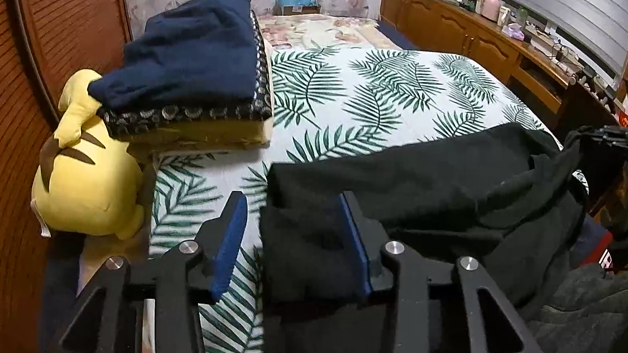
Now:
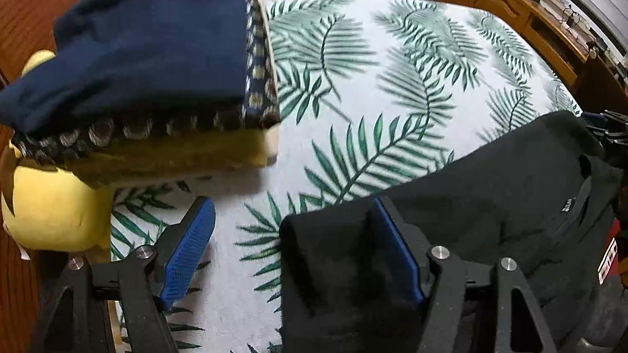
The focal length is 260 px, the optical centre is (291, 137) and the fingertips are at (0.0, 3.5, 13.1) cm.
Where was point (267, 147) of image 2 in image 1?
[263, 133]
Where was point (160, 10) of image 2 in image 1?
[203, 50]
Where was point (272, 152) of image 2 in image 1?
[267, 139]
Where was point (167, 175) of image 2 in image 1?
[201, 148]
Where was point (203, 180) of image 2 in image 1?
[223, 154]
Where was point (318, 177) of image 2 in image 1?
[294, 156]
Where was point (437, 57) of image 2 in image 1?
[395, 90]
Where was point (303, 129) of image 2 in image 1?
[288, 131]
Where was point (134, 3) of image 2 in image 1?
[183, 42]
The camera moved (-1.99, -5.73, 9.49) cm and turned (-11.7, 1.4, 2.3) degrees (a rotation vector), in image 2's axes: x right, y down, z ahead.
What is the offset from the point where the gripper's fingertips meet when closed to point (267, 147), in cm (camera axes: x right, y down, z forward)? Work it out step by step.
Same point in image 1: (263, 133)
Lens distortion: small
Without the rotation = (263, 133) rotated by (11.7, -1.4, -2.3) degrees = (255, 80)
Shift in y = 80 - 147 = -67 px
Pixels from centre = 80 - 137 = -57 px
Depth = (focal length × move down - pixels from centre × move ahead) / shift = (260 × (-5.73) - (-57) × 9.49) / (-67) = (-1489.8 - (-540.93)) / (-67) = -948.87 / (-67) = 14.2 cm
Right of the camera = (x - centre x) × depth / focal length = (267 - 291) × 14.2 / 260 = -1.3 cm
Down from the camera = (y - centre y) × depth / focal length = (147 - 137) × 14.2 / 260 = 0.5 cm
From the fingertips = (right, down, depth) - fingertips = (-1.3, 0.5, 14.2) - (0.0, 3.5, 13.1) = (-1.3, -3.0, 1.1) cm
Is that point where the fingertips would close? no
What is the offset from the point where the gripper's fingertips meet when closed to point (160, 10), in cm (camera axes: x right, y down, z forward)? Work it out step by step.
Same point in image 1: (203, 50)
Lens distortion: too large to triangulate
Estimated depth ≈ 13.8 cm
Right of the camera ≈ -8.5 cm
Down from the camera ≈ -8.2 cm
From the fingertips = (right, down, depth) - fingertips = (-8.5, -8.2, 13.8) - (0.0, 3.5, 13.1) = (-8.5, -11.7, 0.7) cm
Is that point where the fingertips would close? no
